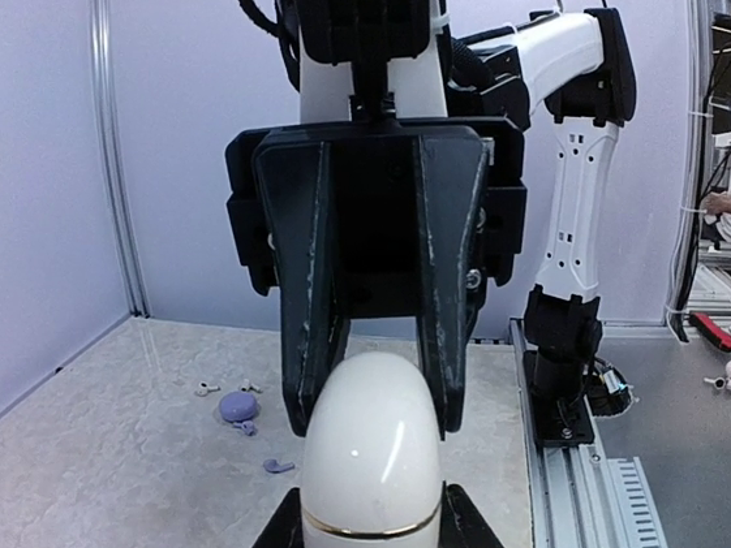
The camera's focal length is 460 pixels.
Prompt: Seen from the camera, which is farther off, the spot at column 55, row 44 or the spot at column 233, row 449? Answer in a sentence.
Response: The spot at column 55, row 44, it's more distant.

Prompt: Find the distance between the spot at column 624, row 229 and the camera. Tell me briefly.
Response: 65.0 cm or so.

Prompt: So how far away from us is the spot at column 718, row 389 in this picture? Answer in a sentence.
Response: Its depth is about 49.2 cm.

